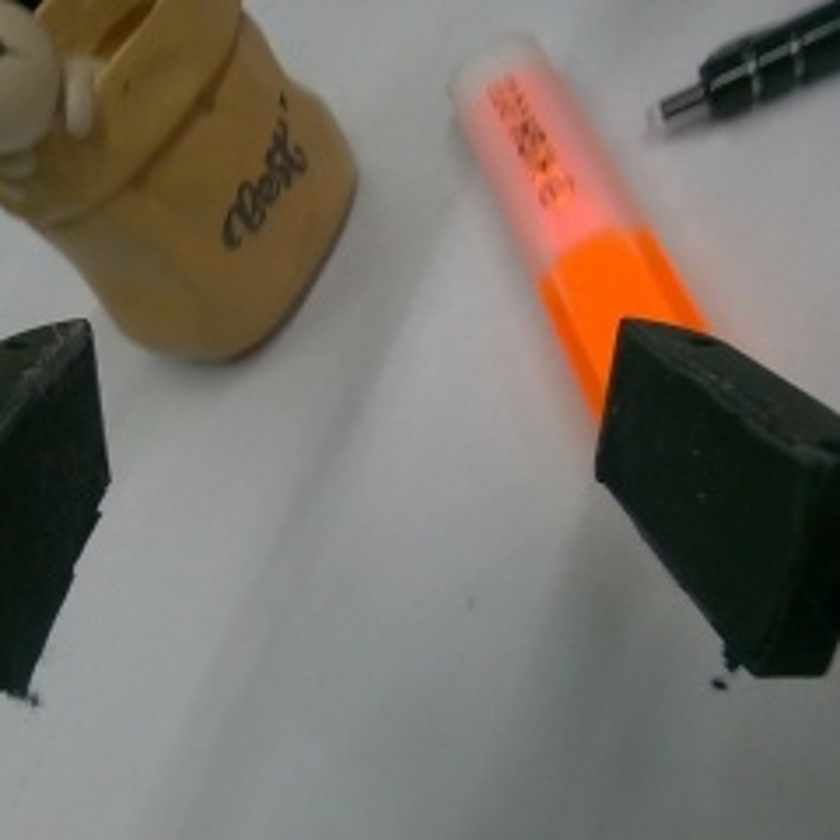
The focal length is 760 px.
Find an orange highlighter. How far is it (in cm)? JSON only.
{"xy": [596, 257], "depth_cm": 14.6}
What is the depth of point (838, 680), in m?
0.108
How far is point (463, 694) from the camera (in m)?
0.136
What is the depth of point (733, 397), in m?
0.085
